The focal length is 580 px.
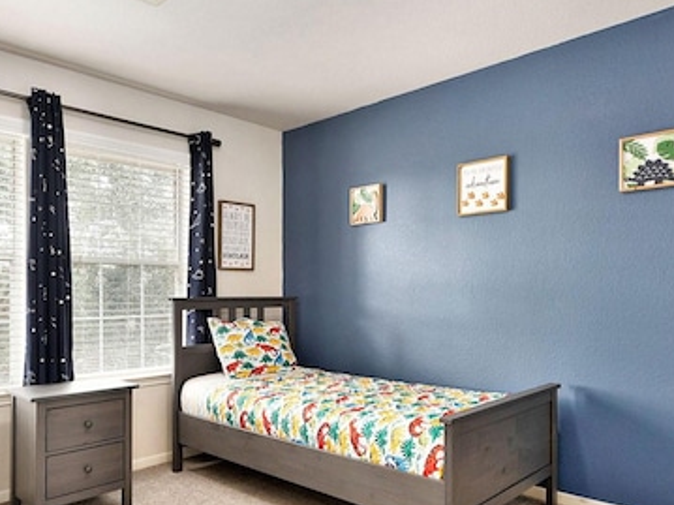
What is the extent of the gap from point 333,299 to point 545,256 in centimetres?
162

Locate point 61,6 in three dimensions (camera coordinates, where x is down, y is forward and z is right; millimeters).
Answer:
(-1115, 2665, -1262)

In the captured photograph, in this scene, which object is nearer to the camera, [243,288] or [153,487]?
[153,487]

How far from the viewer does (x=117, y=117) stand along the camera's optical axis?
3.61 meters

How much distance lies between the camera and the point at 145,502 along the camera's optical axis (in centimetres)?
301

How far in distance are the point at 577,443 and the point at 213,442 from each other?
6.66ft

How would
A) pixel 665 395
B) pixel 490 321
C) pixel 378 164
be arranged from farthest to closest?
pixel 378 164, pixel 490 321, pixel 665 395

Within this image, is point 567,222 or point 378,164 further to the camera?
point 378,164

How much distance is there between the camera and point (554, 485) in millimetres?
2977

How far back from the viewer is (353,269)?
4.16 meters

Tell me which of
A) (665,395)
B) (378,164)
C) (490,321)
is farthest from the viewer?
(378,164)

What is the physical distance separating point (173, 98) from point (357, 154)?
1.32m

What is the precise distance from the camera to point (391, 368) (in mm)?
3891

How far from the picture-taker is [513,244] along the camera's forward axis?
3.35m

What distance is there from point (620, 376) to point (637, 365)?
3.9 inches

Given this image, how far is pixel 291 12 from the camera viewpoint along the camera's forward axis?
2.77 m

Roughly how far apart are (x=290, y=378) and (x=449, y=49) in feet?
7.03

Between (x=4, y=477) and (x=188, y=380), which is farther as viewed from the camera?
(x=188, y=380)

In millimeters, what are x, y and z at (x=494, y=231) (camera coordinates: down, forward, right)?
(-112, 3432, 907)

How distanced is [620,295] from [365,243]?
1693 mm

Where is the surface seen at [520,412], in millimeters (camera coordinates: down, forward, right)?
(758, 2741, 865)

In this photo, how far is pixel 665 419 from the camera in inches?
109

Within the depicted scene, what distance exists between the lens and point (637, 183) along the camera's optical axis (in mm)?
2909
